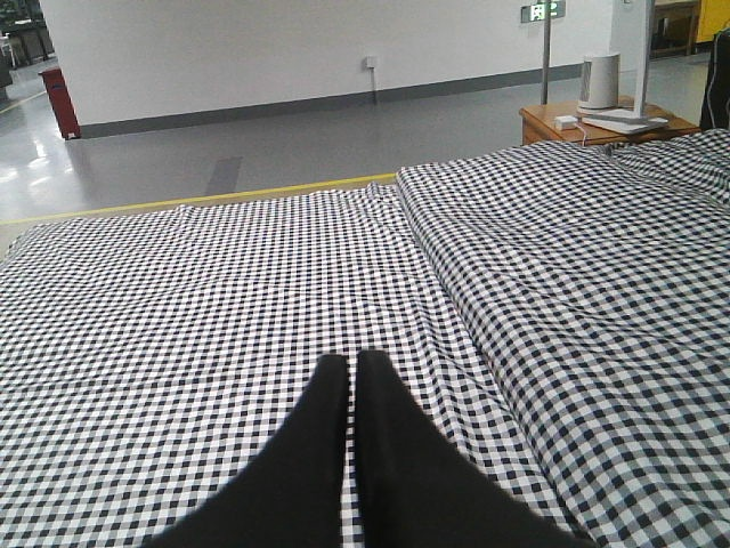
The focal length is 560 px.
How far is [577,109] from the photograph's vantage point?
6.313 ft

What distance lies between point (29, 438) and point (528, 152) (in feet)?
3.793

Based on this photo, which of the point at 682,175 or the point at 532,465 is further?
the point at 682,175

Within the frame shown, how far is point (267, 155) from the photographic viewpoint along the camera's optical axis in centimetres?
364.8

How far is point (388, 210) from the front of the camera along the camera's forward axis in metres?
1.344

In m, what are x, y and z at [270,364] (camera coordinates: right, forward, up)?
(-0.122, 0.857, -0.176)

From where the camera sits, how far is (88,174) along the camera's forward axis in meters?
3.785

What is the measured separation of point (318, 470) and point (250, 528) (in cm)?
1.5

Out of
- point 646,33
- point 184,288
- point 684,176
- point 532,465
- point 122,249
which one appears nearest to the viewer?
point 532,465

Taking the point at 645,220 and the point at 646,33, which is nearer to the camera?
the point at 645,220

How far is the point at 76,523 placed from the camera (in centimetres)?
64.2

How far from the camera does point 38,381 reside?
0.899m

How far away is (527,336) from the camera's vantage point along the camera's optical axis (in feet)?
2.407

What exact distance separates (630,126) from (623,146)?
27.0cm

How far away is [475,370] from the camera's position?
0.792 metres

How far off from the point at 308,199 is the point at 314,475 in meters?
1.429

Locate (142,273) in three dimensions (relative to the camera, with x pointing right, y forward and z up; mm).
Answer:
(-442, 1199, -52)

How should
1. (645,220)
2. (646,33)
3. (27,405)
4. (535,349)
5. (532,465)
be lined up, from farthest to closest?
(646,33) > (645,220) > (27,405) > (535,349) > (532,465)

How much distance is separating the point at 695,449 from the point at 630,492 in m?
0.085

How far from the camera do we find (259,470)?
0.248 ft

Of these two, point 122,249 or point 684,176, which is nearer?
point 684,176

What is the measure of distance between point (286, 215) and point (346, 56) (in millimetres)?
3393

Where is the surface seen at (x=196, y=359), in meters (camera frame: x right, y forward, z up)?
(-0.243, 0.893, -0.174)
